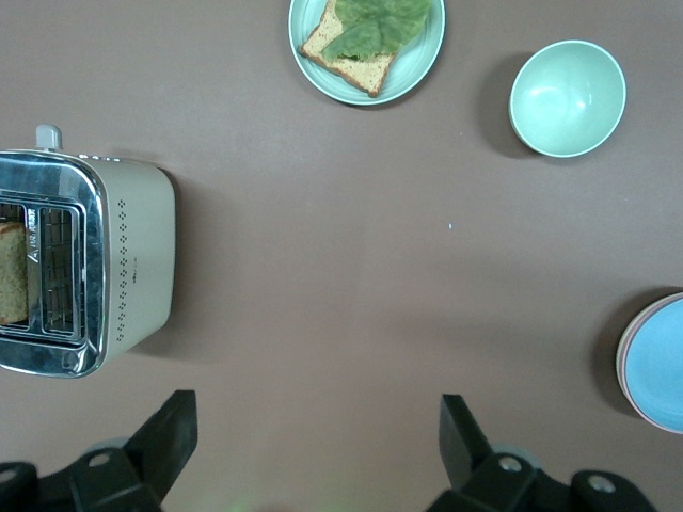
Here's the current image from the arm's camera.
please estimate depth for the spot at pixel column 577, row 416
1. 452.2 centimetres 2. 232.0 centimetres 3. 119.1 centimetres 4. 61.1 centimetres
4
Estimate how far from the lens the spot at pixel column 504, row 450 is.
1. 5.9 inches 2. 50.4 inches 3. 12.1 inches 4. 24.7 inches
4
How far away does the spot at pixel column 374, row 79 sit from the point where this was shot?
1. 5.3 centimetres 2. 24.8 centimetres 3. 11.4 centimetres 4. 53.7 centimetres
4
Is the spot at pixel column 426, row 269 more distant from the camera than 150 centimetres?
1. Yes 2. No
2
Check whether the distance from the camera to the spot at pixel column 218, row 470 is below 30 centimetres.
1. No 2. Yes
1
